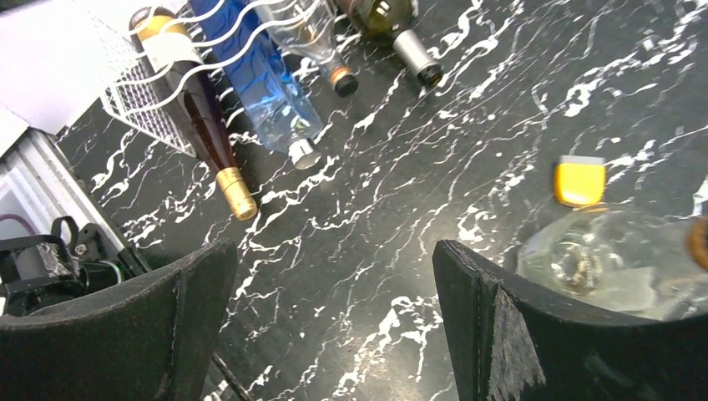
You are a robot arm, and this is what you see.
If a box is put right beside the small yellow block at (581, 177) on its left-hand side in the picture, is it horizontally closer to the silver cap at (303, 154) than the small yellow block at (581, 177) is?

yes

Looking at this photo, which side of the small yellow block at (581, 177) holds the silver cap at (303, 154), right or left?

left

